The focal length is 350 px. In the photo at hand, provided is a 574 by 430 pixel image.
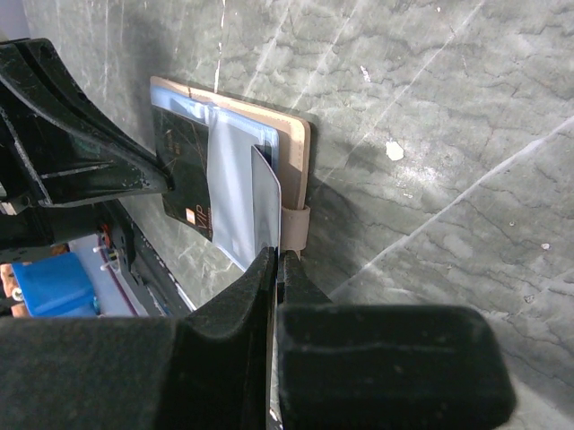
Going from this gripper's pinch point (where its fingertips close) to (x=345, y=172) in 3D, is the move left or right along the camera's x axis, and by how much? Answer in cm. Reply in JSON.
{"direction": "right", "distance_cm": 2.5}

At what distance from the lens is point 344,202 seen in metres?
0.152

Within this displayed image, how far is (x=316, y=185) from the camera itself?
0.532ft

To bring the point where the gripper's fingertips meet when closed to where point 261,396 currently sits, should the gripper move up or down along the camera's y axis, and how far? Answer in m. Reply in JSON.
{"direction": "down", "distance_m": 0.021}

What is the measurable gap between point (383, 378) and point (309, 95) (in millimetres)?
136

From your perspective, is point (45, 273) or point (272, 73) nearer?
point (272, 73)

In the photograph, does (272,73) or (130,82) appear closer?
(272,73)

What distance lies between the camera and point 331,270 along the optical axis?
6.73 inches

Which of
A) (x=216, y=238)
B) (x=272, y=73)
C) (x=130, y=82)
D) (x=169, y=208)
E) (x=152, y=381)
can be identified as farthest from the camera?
(x=130, y=82)

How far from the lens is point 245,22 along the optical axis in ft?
0.548

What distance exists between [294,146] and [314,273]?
6.6cm

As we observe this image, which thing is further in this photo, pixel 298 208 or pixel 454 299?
pixel 298 208

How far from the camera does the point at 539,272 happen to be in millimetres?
103

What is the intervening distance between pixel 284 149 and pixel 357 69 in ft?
0.153

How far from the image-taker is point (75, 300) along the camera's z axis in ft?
2.297

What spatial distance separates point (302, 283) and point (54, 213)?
413mm

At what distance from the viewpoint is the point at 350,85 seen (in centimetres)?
13.4

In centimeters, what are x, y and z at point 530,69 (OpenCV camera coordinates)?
(6.2, -3.8, 9.2)

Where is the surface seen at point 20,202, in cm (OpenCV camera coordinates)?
(-17.8, -0.6, 22.6)

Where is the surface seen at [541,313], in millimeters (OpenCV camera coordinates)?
(75, 31, 106)

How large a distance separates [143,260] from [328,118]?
0.326 metres

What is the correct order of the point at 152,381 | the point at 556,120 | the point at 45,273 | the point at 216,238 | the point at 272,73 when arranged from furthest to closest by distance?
the point at 45,273 > the point at 216,238 > the point at 272,73 > the point at 556,120 > the point at 152,381

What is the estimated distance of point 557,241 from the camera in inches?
3.85

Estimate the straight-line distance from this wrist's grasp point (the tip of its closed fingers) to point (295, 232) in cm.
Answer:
2.1

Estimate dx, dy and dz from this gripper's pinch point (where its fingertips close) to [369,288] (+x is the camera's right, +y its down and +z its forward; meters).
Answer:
(0.037, 0.017, 0.006)

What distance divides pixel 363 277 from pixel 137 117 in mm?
245

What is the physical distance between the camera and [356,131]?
13.8cm
